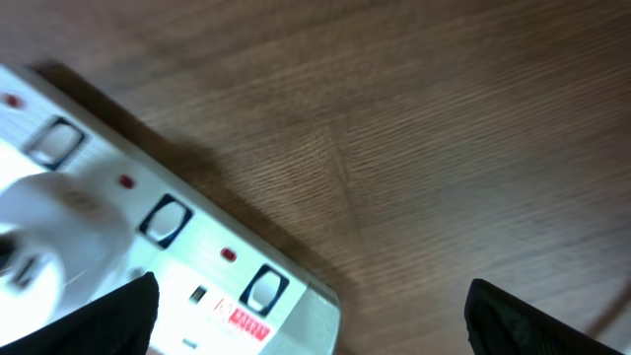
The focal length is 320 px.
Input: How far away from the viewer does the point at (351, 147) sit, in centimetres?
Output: 15.9 centimetres from the camera.
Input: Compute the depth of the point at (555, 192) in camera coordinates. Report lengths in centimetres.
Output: Estimated at 16.8 centimetres.
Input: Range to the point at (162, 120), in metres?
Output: About 0.153 metres.
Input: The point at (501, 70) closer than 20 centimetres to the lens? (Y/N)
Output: Y
